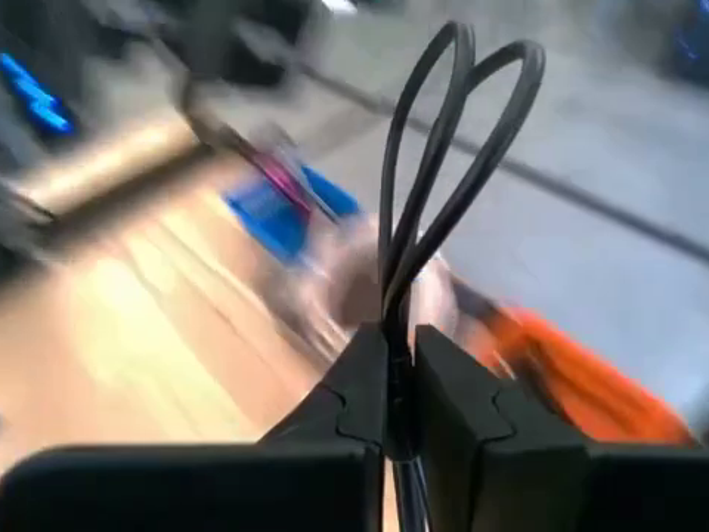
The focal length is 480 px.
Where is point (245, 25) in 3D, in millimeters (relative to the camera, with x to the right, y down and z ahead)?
(-55, -121, 240)

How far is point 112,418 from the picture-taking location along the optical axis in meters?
0.48

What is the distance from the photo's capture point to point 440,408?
76mm

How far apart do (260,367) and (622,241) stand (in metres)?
1.59

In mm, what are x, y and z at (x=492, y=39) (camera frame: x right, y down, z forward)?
(818, -1342, 2814)

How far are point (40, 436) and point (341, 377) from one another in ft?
1.72

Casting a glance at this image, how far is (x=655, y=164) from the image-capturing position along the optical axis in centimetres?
195.4

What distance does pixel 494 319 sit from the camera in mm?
462

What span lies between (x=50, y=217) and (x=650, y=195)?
77.26 inches

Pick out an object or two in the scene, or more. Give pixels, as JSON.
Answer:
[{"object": "thin black cable", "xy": [440, 133]}]

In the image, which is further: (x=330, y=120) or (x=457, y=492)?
(x=330, y=120)

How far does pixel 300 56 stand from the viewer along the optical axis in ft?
0.87

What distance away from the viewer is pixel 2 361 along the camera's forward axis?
21.12 inches

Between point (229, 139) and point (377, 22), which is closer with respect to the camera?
point (229, 139)

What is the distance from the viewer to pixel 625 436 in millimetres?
417

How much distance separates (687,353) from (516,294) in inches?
19.90

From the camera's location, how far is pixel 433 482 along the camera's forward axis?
82 mm

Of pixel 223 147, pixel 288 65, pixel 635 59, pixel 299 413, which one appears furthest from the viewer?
pixel 635 59
